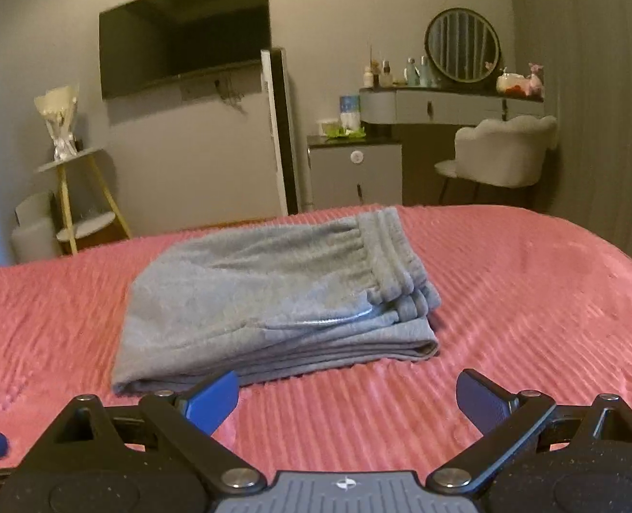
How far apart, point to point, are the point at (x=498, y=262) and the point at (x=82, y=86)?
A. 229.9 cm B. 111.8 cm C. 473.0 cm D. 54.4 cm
A

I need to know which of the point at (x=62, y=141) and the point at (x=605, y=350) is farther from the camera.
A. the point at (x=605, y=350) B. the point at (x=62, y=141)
B

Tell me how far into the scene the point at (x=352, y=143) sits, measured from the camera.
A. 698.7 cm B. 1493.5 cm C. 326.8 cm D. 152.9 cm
D

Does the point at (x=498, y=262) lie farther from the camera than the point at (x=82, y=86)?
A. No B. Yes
A

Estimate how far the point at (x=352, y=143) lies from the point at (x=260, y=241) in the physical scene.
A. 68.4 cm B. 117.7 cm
B

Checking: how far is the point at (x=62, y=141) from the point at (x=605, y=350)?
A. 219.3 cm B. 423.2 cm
A

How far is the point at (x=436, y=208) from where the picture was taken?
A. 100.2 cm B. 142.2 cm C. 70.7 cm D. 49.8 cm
C

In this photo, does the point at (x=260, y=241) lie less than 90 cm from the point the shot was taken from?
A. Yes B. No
A

